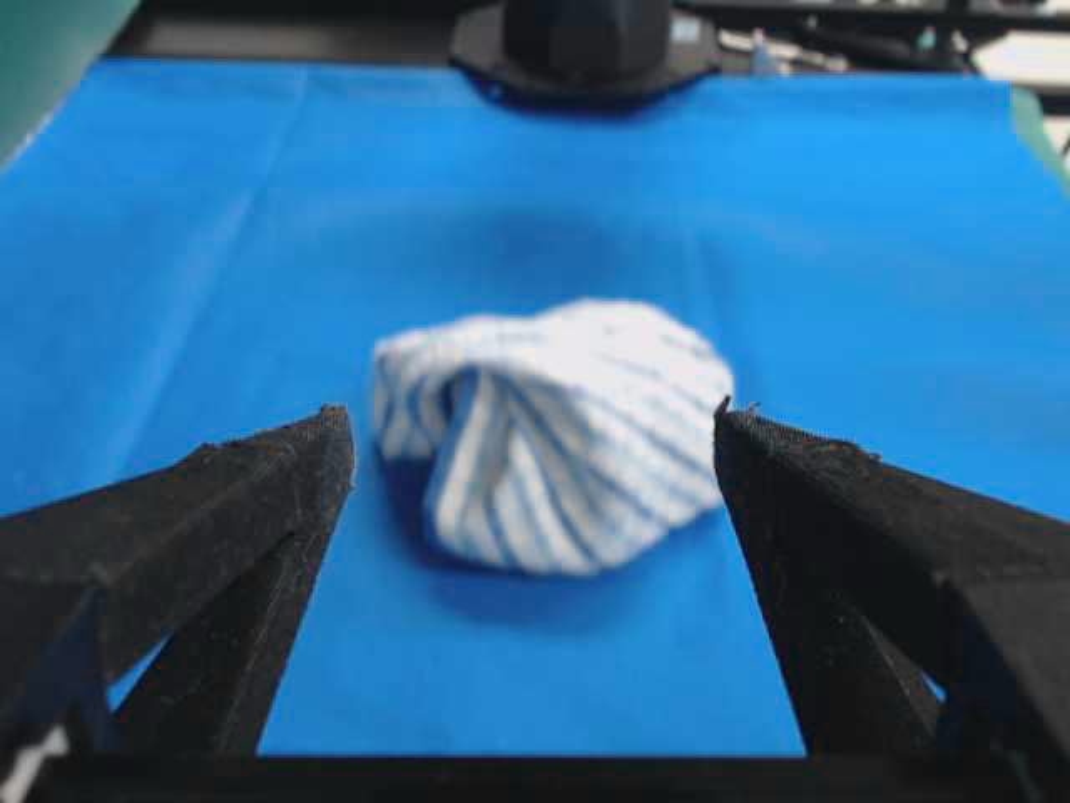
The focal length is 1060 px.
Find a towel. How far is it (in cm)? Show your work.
Pixel: (562, 422)
Endpoints: (553, 310), (553, 572)
Size in pixels = 572 - 310 = 262 px
Real size ≈ 10.8 cm
Distance = focal length · real size / size in pixels = 1060 · 10.8 / 262 = 43.7 cm
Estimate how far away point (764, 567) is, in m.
0.14
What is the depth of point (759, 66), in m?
0.83
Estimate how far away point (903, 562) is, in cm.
9.7
